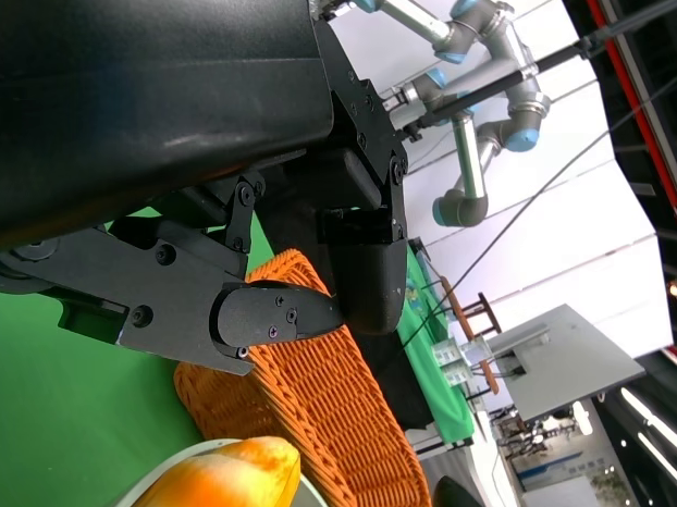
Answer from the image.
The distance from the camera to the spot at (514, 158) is 176 centimetres.
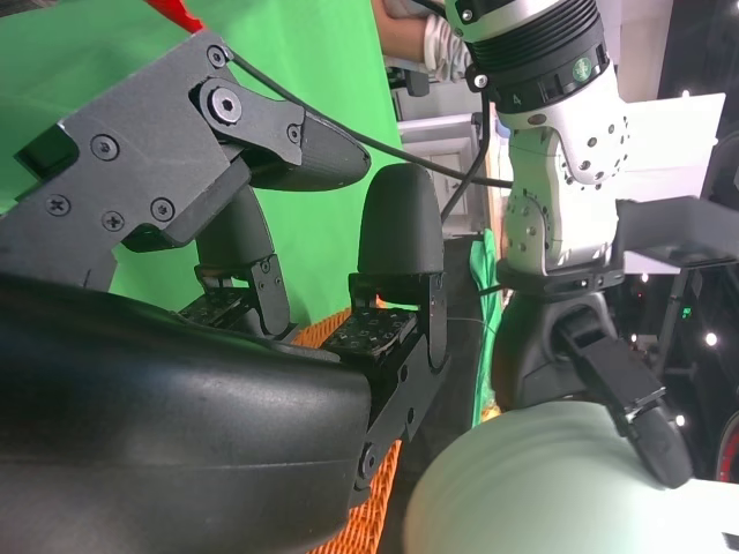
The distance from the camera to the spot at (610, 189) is 27 centimetres.
